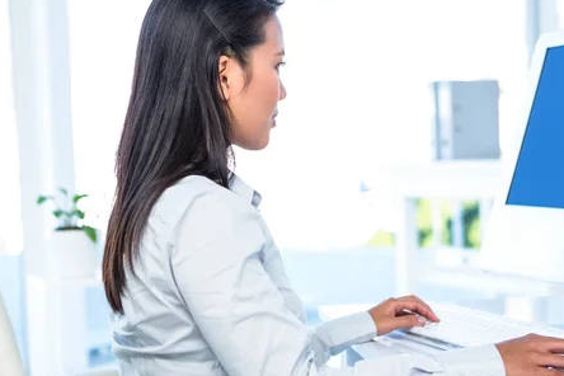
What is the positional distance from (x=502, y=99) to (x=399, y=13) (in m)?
0.76

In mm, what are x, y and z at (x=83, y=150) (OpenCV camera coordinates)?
(-965, -182, 4175)

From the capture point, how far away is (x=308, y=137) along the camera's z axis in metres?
5.00

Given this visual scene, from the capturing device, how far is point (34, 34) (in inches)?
155

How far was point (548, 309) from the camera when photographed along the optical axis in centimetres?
163

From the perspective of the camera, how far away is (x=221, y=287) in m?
0.97

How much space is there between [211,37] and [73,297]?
2.52m

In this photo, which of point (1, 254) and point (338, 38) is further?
point (338, 38)

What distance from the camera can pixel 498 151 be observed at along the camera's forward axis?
3195 mm

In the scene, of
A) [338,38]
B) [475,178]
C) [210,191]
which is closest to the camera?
[210,191]

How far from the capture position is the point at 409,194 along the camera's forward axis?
3.23 m

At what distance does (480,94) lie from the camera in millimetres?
3038

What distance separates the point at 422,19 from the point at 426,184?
64.7 inches

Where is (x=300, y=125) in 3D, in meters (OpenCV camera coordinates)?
(0.11, -0.36, 4.99)

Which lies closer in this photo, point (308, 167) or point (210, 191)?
point (210, 191)

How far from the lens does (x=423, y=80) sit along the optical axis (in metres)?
4.62

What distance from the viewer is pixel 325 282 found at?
16.8 ft

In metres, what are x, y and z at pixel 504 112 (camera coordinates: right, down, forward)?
(1.09, -0.37, 4.24)

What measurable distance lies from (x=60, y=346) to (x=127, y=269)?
242cm

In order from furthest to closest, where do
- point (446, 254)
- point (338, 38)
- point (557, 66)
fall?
1. point (338, 38)
2. point (446, 254)
3. point (557, 66)

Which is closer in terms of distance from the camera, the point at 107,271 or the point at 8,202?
the point at 107,271

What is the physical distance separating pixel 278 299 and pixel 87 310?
298 centimetres

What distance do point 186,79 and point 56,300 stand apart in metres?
2.38
